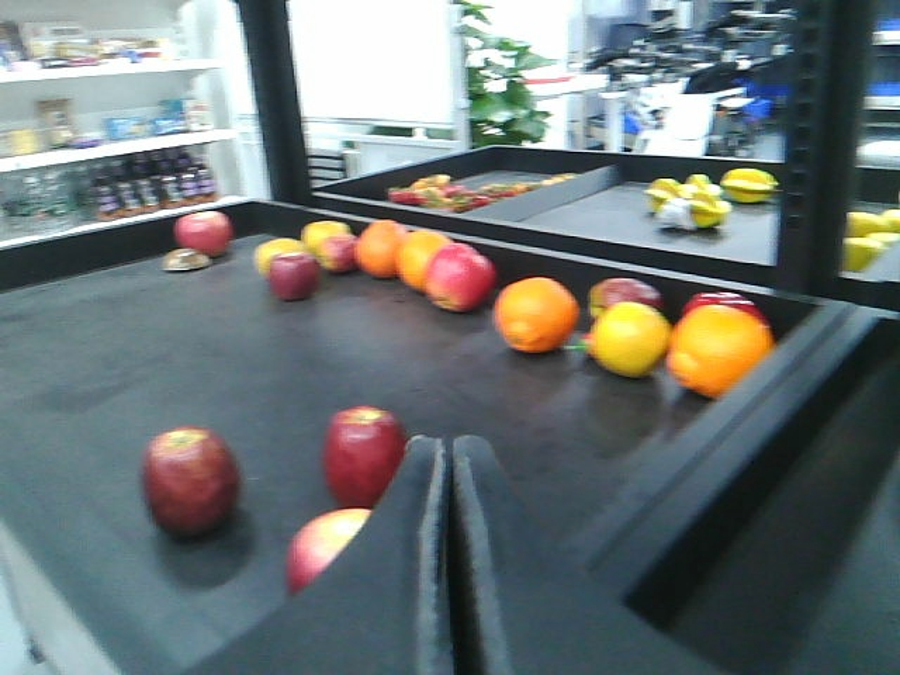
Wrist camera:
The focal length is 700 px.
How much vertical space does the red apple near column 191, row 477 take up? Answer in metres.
It's 0.080 m tall.

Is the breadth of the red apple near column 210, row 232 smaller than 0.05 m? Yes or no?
No.

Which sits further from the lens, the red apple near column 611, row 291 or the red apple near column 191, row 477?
Probably the red apple near column 611, row 291.

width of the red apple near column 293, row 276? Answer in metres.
About 0.075 m across.

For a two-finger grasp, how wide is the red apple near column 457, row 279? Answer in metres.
Looks like 0.095 m.

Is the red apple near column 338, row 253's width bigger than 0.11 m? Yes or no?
No.

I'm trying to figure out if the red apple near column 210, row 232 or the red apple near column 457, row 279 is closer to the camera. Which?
The red apple near column 457, row 279 is closest.

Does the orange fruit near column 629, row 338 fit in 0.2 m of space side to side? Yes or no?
Yes.

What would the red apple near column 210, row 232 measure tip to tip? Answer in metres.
close to 0.104 m

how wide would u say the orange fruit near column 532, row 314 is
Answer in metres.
Approximately 0.100 m.

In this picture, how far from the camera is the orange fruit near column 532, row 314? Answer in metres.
Somewhere near 0.813 m.

